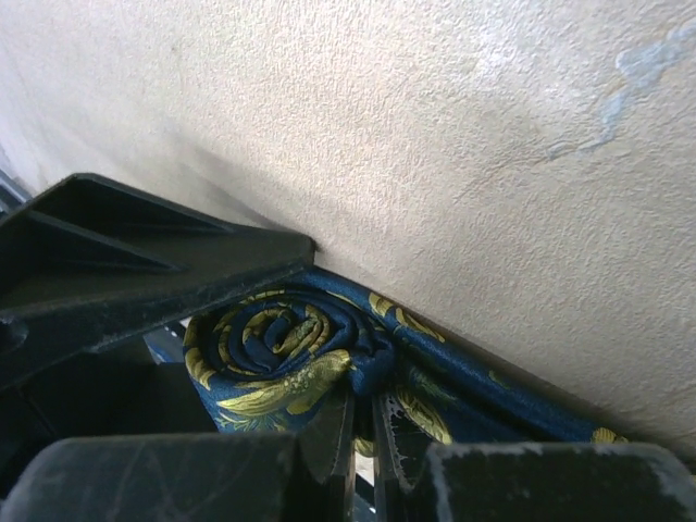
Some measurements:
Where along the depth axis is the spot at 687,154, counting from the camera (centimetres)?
6.6 cm
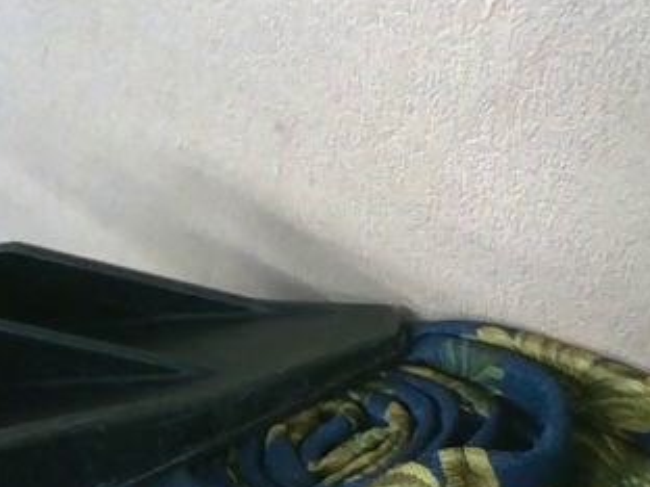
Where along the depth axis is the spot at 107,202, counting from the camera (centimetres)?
25.5 cm
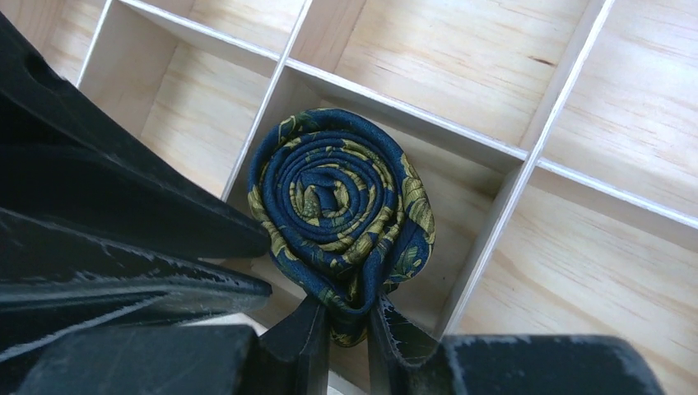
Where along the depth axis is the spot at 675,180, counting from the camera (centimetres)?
15.5 cm
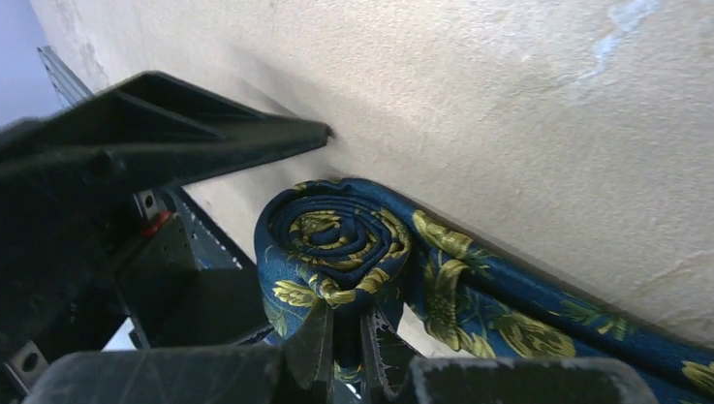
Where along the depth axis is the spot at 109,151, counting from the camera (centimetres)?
12.7 cm
